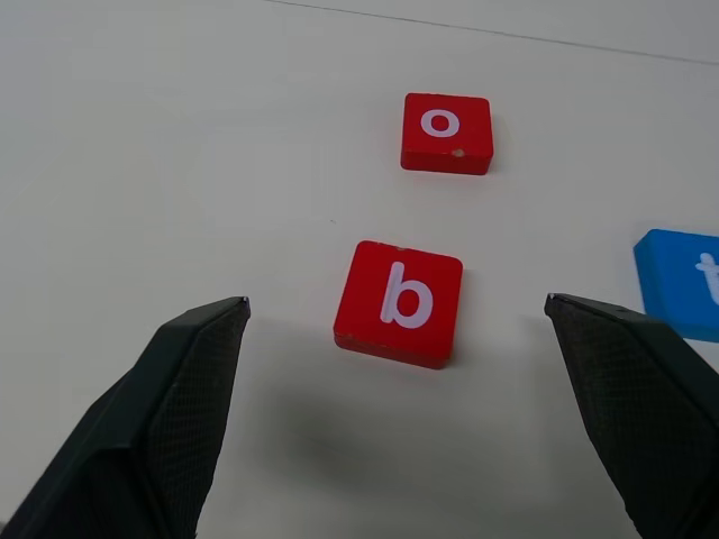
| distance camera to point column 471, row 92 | 7.1 inches |
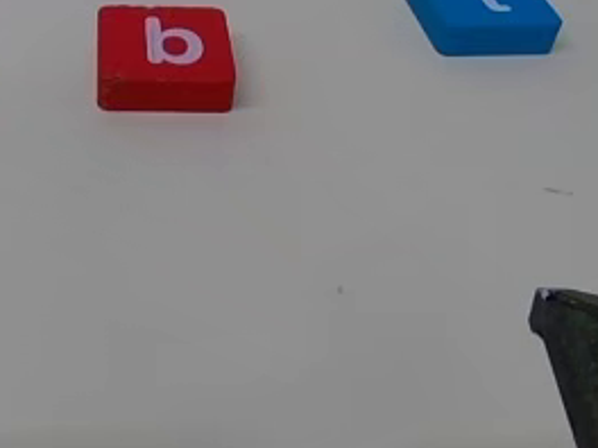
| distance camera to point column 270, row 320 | 6.9 inches |
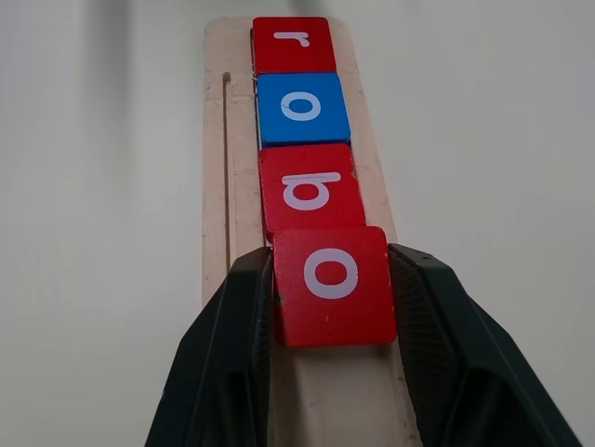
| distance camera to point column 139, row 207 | 4.9 inches |
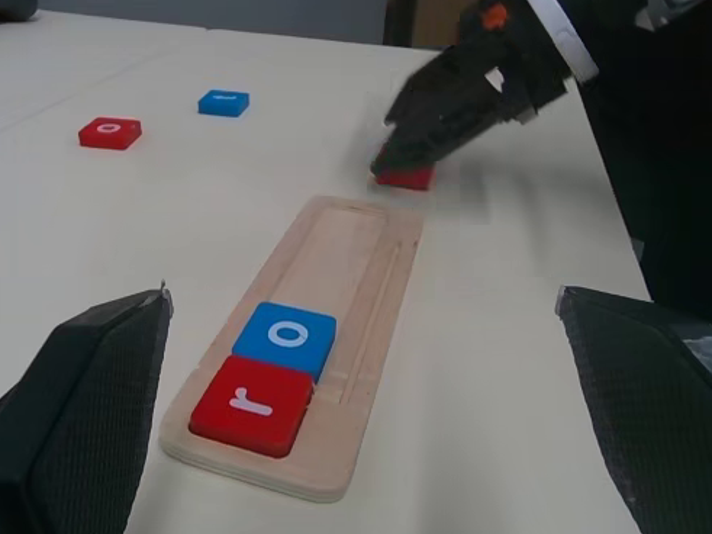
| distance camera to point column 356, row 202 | 12.7 inches |
